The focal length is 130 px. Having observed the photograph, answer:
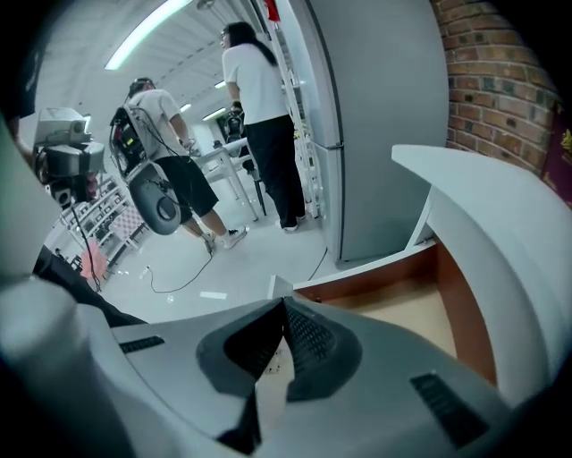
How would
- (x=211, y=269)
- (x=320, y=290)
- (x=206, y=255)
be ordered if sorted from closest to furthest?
(x=320, y=290) → (x=211, y=269) → (x=206, y=255)

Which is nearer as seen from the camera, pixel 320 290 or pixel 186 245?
pixel 320 290

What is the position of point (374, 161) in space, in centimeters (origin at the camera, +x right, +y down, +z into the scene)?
(32.3, -25.3, 39.8)

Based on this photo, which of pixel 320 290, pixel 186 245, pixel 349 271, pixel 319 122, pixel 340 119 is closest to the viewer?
pixel 349 271

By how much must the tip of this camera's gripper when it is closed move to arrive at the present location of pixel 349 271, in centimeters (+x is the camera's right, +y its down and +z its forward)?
(12.0, 1.7, 11.3)

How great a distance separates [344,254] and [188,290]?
1.252 metres

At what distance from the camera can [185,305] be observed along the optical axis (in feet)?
2.810

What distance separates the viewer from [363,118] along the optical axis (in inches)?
12.19

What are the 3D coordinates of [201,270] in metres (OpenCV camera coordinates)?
(-0.753, 0.351, 1.085)

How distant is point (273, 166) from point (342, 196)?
22.55 inches

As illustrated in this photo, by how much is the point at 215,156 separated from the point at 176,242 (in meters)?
1.330

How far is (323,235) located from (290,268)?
366 millimetres

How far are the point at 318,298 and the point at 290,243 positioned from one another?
2.535 ft

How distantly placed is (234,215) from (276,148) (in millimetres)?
1069

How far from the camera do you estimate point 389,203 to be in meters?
0.510

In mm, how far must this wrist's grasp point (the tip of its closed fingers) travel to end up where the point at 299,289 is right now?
182

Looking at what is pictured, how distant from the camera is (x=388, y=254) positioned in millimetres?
752

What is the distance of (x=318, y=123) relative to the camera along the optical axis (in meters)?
0.388

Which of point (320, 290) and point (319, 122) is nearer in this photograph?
point (320, 290)

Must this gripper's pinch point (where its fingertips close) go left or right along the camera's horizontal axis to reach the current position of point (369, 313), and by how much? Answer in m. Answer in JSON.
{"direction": "right", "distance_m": 0.182}

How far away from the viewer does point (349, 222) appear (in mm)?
594

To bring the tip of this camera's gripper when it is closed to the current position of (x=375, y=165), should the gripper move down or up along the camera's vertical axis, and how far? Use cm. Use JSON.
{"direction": "up", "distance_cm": 29.7}

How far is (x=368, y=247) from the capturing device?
2.329 ft

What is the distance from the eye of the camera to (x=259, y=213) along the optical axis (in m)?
1.504

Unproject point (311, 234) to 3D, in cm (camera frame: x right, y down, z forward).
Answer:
(21.6, 2.4, 107.3)

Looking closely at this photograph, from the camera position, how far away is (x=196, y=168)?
817mm

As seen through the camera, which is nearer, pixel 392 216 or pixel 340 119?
pixel 340 119
